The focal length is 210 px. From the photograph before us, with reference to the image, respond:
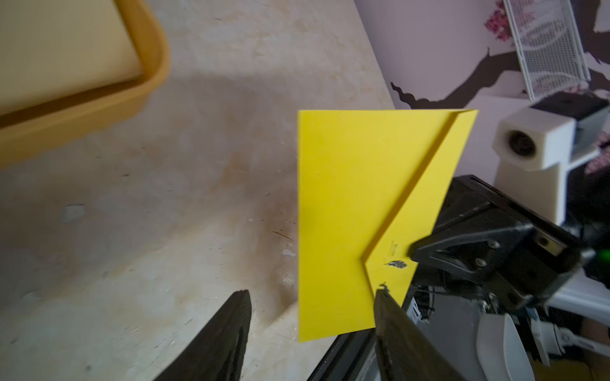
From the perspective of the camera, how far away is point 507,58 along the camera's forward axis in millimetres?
492

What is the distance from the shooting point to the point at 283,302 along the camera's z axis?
26.2 centimetres

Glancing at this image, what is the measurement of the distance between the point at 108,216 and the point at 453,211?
29.2cm

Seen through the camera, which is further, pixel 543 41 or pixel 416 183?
pixel 543 41

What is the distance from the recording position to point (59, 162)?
167mm

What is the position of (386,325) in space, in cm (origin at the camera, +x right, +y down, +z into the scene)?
(2.9, 5.0, 7.9)

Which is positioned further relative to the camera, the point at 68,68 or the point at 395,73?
the point at 395,73

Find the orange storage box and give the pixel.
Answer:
[155,66]

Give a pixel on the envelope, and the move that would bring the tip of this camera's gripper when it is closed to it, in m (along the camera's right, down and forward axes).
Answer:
[346, 214], offset (0.026, -0.030, 0.049)

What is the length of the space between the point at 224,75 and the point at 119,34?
0.114m

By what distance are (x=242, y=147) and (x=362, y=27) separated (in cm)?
55.6

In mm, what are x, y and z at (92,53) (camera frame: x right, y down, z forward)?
(-172, -97, 171)

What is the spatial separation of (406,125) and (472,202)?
0.390 feet

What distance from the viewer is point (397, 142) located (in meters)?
0.126

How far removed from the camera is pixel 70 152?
17.2 centimetres

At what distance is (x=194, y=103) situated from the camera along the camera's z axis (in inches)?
9.74

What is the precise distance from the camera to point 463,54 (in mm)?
539

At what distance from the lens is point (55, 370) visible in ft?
0.474

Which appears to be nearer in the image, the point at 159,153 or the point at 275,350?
the point at 159,153
